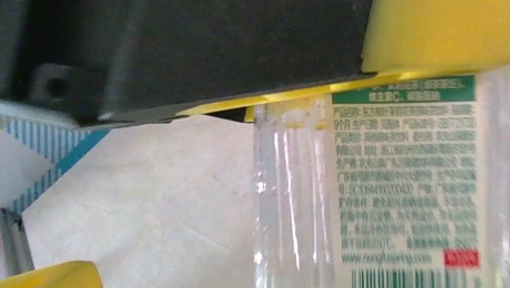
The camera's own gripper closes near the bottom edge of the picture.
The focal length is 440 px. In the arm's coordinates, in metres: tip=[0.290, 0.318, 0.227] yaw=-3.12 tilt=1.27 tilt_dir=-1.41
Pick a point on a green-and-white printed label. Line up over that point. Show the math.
Green-and-white printed label: at (406, 217)
Where the gripper would land: (319, 281)
Error right in the picture ≈ 0.024 m
Error up in the picture ≈ -0.001 m
Picture right, in the arm's axes = (cos(yaw), sin(yaw)) = (cos(-3.12), sin(-3.12)) = (-1.000, -0.022)
Picture up, in the arm's axes = (-sin(yaw), cos(yaw)) = (0.022, -1.000)
Move = error right × picture right + error up × picture up = 0.024 × (-1.000, -0.022) + (-0.001) × (0.022, -1.000) = (-0.024, 0.000) m
New position = tip + move = (0.290, 0.318) + (-0.024, 0.000) = (0.266, 0.318) m
Length of the move = √((-0.024)² + 0.000²) = 0.024 m
Lined up before moving (within 0.02 m)? 0.024 ≥ 0.02, so no
